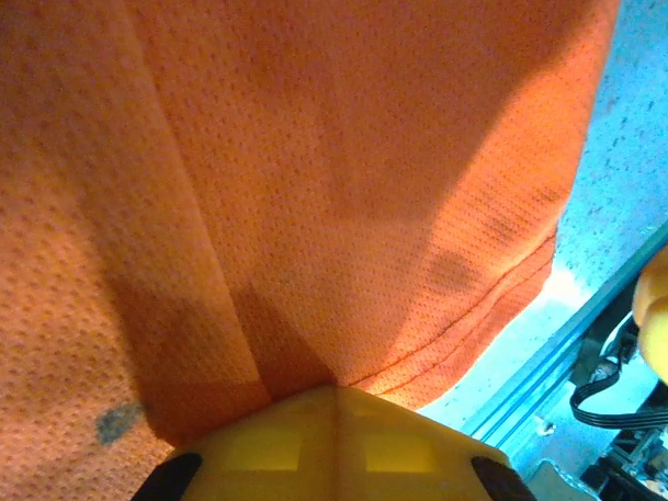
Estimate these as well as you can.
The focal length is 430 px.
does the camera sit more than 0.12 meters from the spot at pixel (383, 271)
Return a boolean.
False
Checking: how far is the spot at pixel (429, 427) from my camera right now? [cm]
7.1 centimeters
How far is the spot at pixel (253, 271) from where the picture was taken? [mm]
65 millimeters
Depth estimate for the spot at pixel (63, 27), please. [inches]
1.5 inches
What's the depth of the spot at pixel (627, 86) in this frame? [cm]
12.5 centimeters
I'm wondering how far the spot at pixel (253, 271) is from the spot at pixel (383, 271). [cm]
2.7 centimeters
